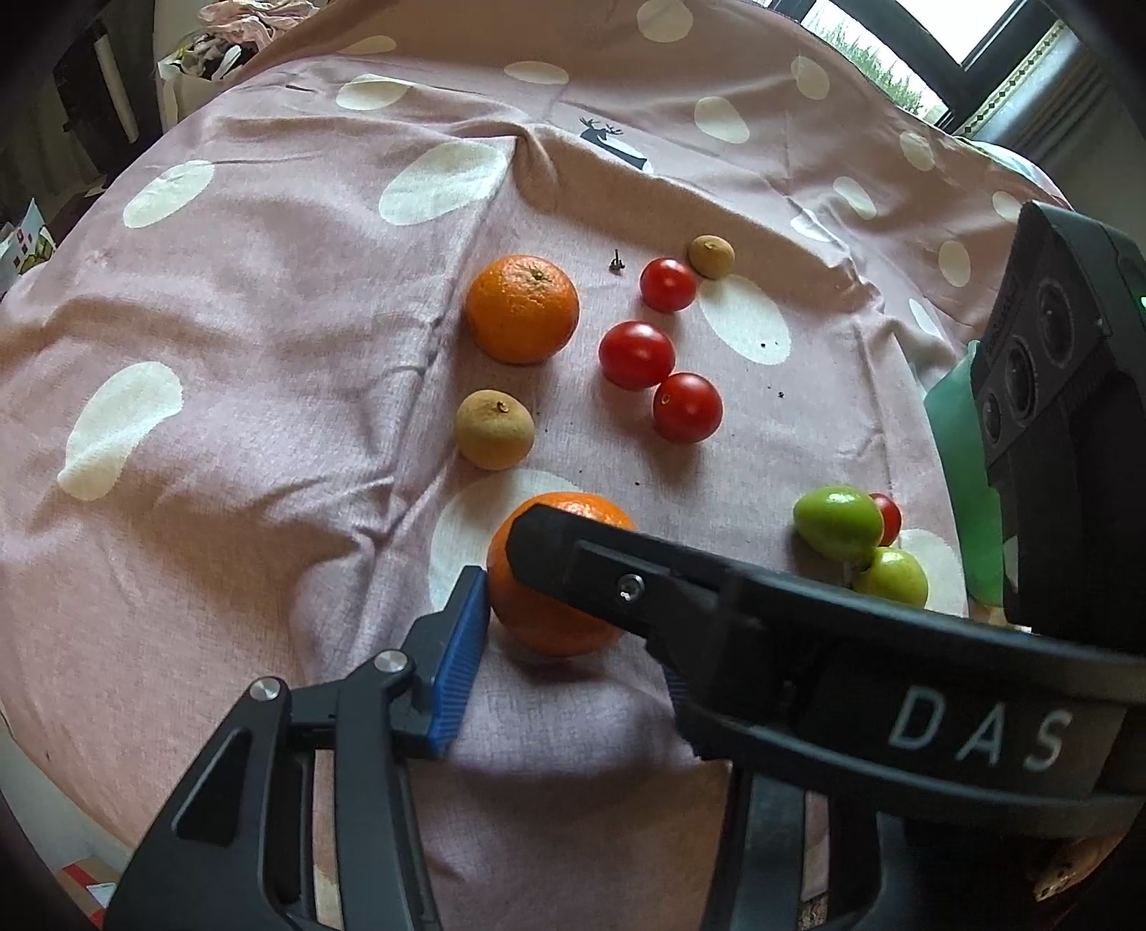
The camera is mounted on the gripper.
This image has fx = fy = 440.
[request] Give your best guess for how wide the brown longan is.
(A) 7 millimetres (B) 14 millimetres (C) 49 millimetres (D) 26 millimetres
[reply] D
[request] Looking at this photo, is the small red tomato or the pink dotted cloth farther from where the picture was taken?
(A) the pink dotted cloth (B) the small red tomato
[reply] B
